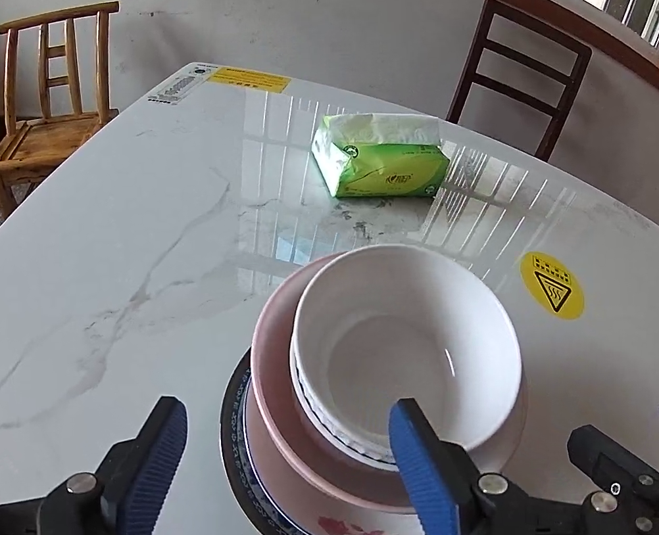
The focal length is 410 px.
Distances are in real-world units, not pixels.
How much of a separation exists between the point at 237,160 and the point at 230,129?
3.03 inches

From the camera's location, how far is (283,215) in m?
0.405

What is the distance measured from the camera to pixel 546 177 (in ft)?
2.003

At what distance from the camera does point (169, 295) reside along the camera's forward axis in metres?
0.315

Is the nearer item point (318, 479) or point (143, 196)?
point (318, 479)

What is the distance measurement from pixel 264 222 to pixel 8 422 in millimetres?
296

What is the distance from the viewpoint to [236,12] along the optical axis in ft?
3.362

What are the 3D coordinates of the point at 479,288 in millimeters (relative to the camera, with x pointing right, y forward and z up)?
(83, 212, -11)

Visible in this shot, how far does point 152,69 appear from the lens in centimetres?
117.5

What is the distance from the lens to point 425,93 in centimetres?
113.3

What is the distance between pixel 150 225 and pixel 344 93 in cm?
43.2

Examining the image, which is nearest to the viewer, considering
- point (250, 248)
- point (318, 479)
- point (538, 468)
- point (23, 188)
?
point (318, 479)

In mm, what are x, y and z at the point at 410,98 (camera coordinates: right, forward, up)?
(258, 1158, 522)

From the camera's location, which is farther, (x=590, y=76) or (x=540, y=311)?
(x=590, y=76)

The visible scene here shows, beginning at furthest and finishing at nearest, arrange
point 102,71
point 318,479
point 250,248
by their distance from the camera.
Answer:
1. point 102,71
2. point 250,248
3. point 318,479

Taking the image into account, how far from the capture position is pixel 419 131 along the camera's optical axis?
1.423ft

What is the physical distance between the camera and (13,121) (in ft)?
3.023

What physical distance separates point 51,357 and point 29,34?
1546mm

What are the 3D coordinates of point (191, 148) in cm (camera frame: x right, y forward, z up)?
(-16.7, 46.0, 14.8)

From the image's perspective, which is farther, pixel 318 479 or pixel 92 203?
pixel 92 203

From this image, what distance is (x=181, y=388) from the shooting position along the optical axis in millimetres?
266

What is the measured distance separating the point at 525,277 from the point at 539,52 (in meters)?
0.946

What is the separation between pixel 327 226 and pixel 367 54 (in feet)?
2.965
